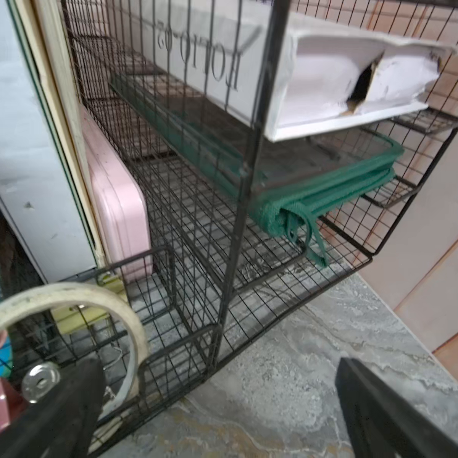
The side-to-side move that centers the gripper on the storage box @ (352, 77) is 73 mm right.
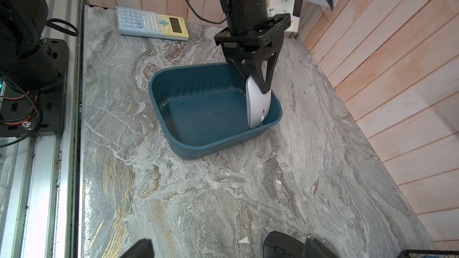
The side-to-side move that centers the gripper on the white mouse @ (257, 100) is 47 mm right.
